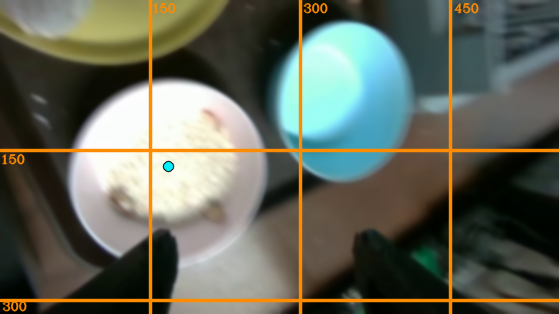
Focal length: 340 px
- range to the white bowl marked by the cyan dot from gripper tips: 16.4 cm
